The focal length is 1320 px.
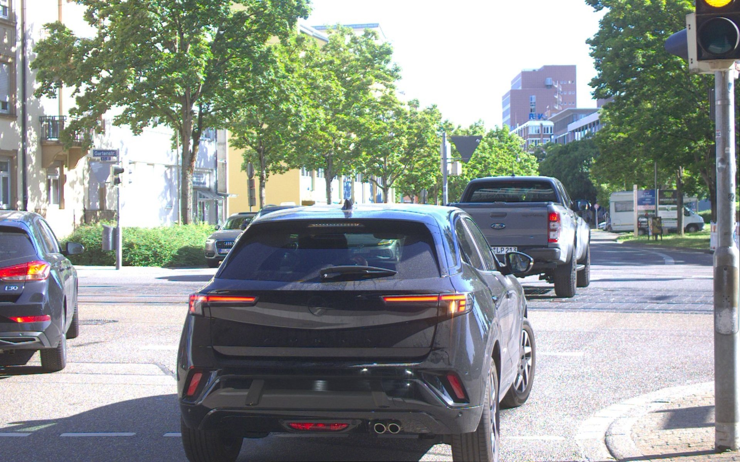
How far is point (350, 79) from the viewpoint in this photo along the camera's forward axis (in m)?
66.5

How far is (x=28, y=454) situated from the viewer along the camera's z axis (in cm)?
839

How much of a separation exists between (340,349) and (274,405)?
437 millimetres

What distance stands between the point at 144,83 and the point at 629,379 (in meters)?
32.2

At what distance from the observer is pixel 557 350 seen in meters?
13.2

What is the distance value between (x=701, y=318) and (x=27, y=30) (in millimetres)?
37675

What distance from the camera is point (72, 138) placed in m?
52.4

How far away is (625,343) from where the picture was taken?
13796 mm

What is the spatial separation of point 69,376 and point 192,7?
32.5 metres

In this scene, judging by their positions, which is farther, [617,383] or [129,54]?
[129,54]

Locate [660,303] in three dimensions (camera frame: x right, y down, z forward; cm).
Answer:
(409, 107, 1845)

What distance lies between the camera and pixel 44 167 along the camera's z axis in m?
49.6

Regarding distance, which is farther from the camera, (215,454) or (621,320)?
(621,320)

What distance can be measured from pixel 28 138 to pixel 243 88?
8132 mm

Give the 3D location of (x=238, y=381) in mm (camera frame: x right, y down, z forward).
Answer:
(-687, 825, 7046)

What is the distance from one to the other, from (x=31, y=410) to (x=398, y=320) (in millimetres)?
4311

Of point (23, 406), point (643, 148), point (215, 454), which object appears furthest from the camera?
point (643, 148)

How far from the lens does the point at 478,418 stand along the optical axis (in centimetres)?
669

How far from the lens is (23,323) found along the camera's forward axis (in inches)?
447

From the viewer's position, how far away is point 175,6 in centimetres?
4163

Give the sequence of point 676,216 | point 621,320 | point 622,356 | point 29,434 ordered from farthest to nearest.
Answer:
point 676,216, point 621,320, point 622,356, point 29,434

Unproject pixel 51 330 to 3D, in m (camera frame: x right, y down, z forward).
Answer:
(-2.73, 0.90, 11.41)

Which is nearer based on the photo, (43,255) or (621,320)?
(43,255)
